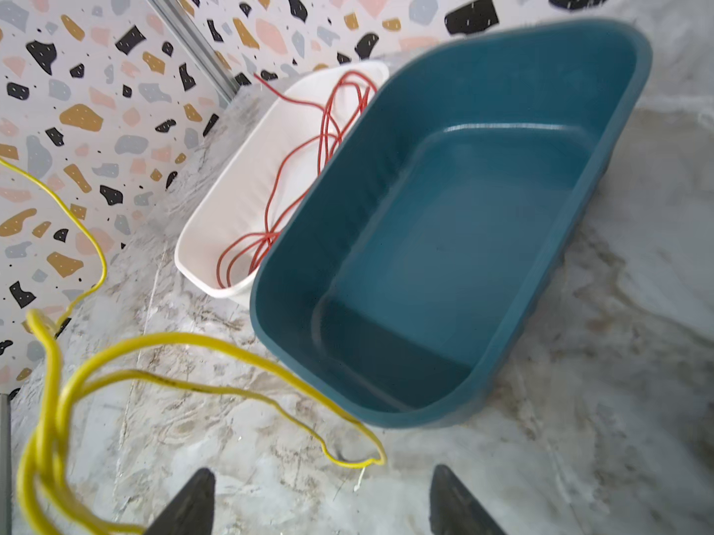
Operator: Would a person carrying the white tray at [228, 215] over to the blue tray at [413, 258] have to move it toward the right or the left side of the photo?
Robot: Right
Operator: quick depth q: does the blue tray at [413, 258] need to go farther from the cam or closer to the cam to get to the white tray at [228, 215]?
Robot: Farther
